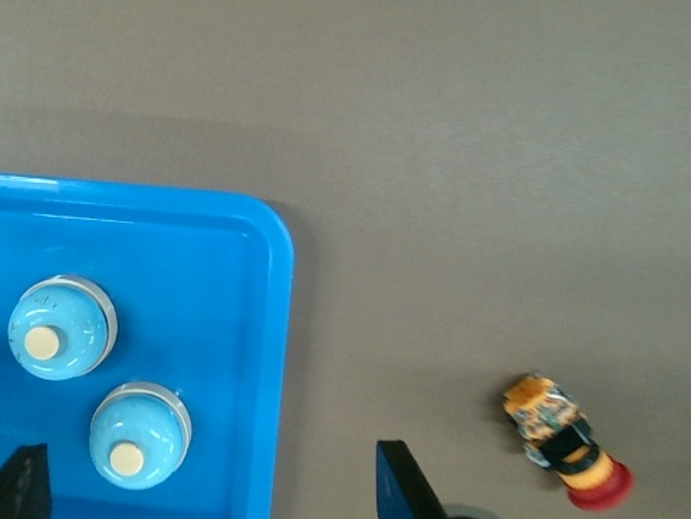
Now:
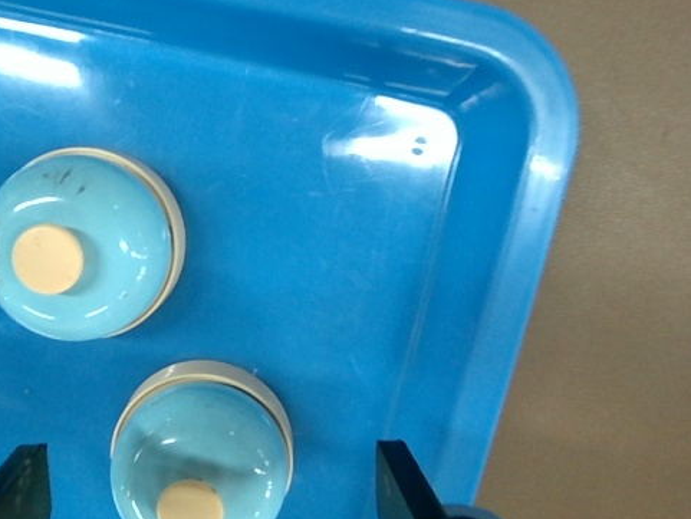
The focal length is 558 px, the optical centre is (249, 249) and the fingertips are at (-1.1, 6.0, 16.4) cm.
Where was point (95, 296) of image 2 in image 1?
[69, 356]
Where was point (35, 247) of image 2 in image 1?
[35, 338]
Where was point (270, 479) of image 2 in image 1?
[172, 441]
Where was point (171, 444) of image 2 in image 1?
[116, 427]
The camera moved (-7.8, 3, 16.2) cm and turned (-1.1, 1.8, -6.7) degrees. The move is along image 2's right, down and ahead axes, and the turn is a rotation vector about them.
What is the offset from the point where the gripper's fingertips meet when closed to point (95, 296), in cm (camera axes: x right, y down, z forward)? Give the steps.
In image 1: (69, 356)
Lens distortion: small
Corrected for the turn = (69, 356) rotated by (1.1, -1.8, 6.7) degrees = (39, 323)
Parallax in x = 39 - 95 = -56 px
Pixels from centre = 39 - 249 = -210 px
Depth = (focal length × move right - pixels from centre × move ahead) / parallax = (558 × (-7.8) - (-210) × 16.2) / (-56) = (-4352.4 - (-3402)) / (-56) = -950.4 / (-56) = 17.0 cm
Right of the camera = (x - centre x) × depth / focal length = (95 - 249) × 17.0 / 558 = -4.7 cm
Down from the camera = (y - centre y) × depth / focal length = (296 - 249) × 17.0 / 558 = 1.4 cm
Offset = (right, down, depth) - fingertips = (-4.7, 1.4, 17.0) - (-1.1, 6.0, 16.4) = (-3.6, -4.6, 0.6) cm
Would closing now pinch that exact spot? no
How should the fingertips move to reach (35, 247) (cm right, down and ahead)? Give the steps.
In image 1: (35, 338)
Lens distortion: small
Corrected for the turn = (35, 338) rotated by (1.1, -1.8, 6.7) degrees = (7, 301)
Parallax in y = 301 - 247 = 54 px
Pixels from centre = 301 - 249 = 52 px
Depth = (focal length × move down - pixels from centre × move ahead) / parallax = (558 × 3 - 52 × 16.2) / 54 = (1674 - 842.4) / 54 = 831.6 / 54 = 15.4 cm
Right of the camera = (x - centre x) × depth / focal length = (35 - 249) × 15.4 / 558 = -5.9 cm
Down from the camera = (y - centre y) × depth / focal length = (247 - 249) × 15.4 / 558 = -0.1 cm
Offset = (right, down, depth) - fingertips = (-5.9, -0.1, 15.4) - (-1.1, 6.0, 16.4) = (-4.8, -6.1, -1.0) cm
Would closing now pinch that exact spot? no
